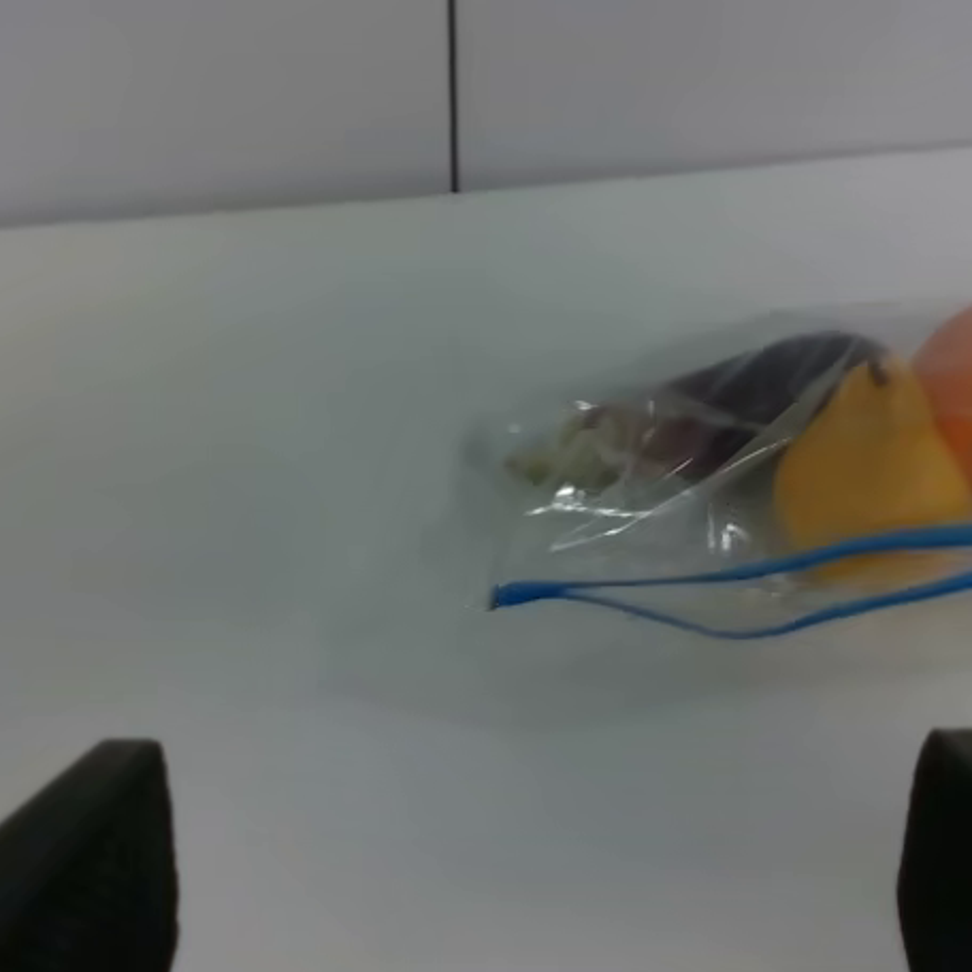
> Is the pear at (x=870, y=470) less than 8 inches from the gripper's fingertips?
Nope.
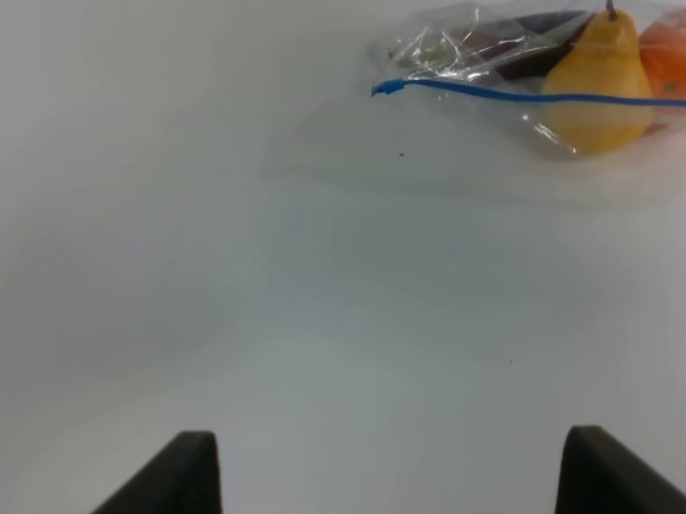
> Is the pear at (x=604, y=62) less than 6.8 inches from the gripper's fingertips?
Nope.
